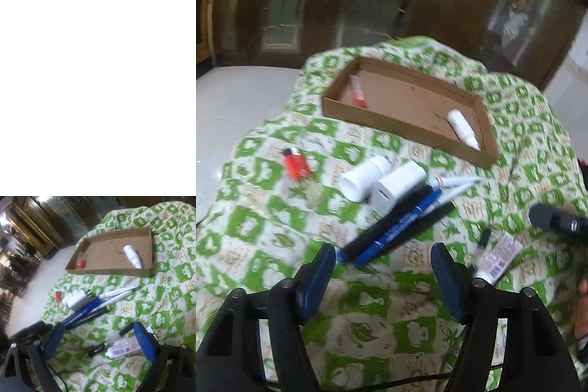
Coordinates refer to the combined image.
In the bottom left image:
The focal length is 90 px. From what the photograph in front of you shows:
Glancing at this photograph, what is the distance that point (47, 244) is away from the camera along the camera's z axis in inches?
81.91

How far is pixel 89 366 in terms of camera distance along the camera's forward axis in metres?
0.154

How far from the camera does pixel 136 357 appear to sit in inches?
4.56

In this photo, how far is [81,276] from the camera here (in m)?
0.321

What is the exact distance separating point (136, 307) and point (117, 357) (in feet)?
0.360

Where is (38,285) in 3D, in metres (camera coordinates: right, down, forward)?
(-1.390, -0.215, 1.865)

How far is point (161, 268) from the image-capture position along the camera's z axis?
0.629 feet

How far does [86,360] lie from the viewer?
0.538ft

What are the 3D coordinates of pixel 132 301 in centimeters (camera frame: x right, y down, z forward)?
(7.7, 1.7, 19.8)

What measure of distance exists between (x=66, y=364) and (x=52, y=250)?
2.810 meters

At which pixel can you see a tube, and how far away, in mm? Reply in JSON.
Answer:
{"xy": [124, 348], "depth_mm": 149}

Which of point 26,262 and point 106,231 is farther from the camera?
point 26,262

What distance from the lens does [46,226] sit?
1.542m

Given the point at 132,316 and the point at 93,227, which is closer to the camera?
the point at 132,316

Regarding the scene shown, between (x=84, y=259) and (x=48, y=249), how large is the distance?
99.59 inches

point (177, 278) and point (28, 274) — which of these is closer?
point (177, 278)

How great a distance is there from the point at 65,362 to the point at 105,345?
0.103m

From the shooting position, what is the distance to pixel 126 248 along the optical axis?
0.808 feet
